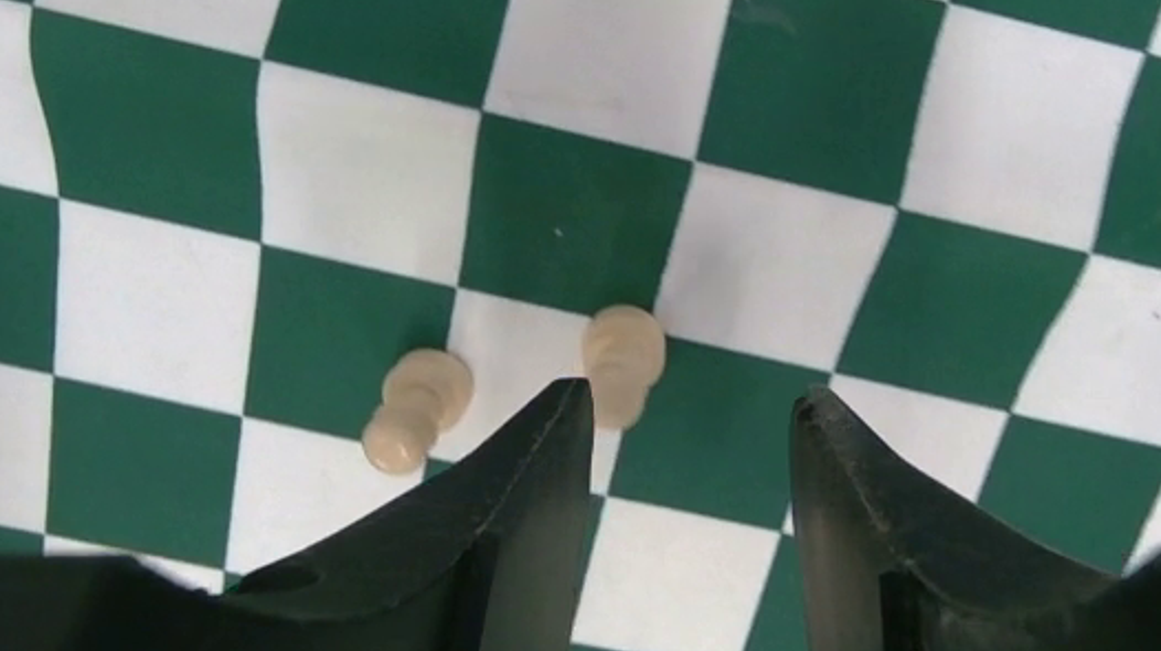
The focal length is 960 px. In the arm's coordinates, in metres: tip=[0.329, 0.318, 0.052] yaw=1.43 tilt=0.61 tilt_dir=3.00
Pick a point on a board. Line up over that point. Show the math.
Board: at (1062, 76)
Where the gripper would land: (686, 331)
Error right in the image ≈ 0.068 m
Error up in the image ≈ 0.048 m
Image right, in the arm's axes = (cos(yaw), sin(yaw)) = (cos(1.43), sin(1.43)) = (0.140, 0.990)
Image up, in the arm's axes = (-sin(yaw), cos(yaw)) = (-0.990, 0.140)
Move = error right × image right + error up × image up = 0.068 × (0.140, 0.990) + 0.048 × (-0.990, 0.140) = (-0.038, 0.074) m
Goal = tip + move = (0.329, 0.318) + (-0.038, 0.074) = (0.291, 0.392) m
Distance to move = √((-0.038)² + 0.074²) = 0.083 m
Lined up already (within 0.02 m)? 0.083 ≥ 0.02, so no
